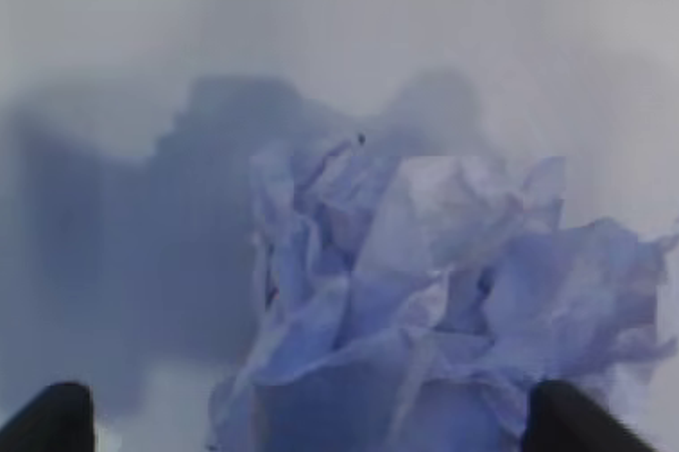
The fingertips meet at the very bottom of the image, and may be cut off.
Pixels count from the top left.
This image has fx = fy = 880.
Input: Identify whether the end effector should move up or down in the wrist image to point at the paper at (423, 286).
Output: up
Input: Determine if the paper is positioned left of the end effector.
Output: no
